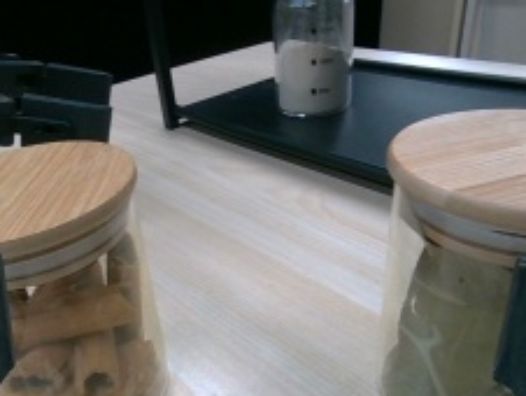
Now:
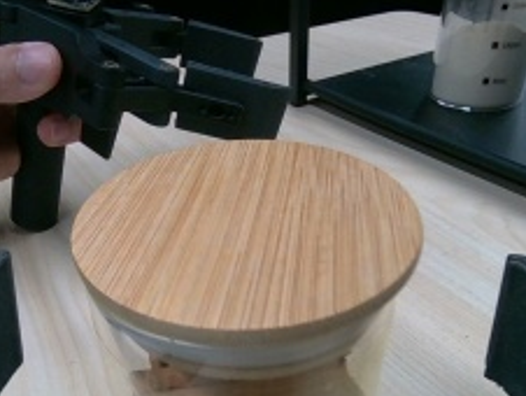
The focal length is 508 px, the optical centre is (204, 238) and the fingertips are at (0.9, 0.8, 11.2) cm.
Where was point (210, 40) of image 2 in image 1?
[67, 78]
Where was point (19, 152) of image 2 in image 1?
out of view
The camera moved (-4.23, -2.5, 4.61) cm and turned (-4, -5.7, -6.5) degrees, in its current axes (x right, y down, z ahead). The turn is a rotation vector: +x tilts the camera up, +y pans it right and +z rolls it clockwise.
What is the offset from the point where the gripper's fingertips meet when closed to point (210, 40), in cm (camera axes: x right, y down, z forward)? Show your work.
Match in image 1: (67, 78)
Lens distortion: small
Corrected for the turn = (67, 78) rotated by (4, 5.7, 6.5) degrees = (138, 30)
Parallax in x = 138 − 210 = -72 px
Pixels from centre = 138 − 204 = -66 px
Depth = (focal length × move right − pixels from centre × move ahead) ÷ parallax = (508 × (-4.23) − (-66) × 4.61) ÷ (-72) = (-2148.84 − (-304.26)) ÷ (-72) = -1844.58 ÷ (-72) = 25.6 cm
Right of the camera = (x − centre x) × depth ÷ focal length = (210 − 204) × 25.6 ÷ 508 = 0.3 cm
Down from the camera = (y − centre y) × depth ÷ focal length = (40 − 238) × 25.6 ÷ 508 = -10.0 cm
From the fingertips = (right, down, depth) − fingertips = (0.3, -10.0, 25.6) − (0.9, 0.8, 11.2) = (-0.6, -10.8, 14.4) cm
Between the fingers? no
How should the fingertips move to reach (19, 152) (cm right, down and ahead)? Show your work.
Match in image 1: out of view, so can't triangulate
Depth ≈ 23.6 cm
Right of the camera = (x − centre x) × depth ÷ focal length = (19 − 204) × 23.6 ÷ 508 = -8.6 cm
Down from the camera = (y − centre y) × depth ÷ focal length = (152 − 238) × 23.6 ÷ 508 = -4.0 cm
From the fingertips = (right, down, depth) − fingertips = (-8.6, -4.0, 23.6) − (0.9, 0.8, 11.2) = (-9.5, -4.8, 12.4) cm
Between the fingers? no
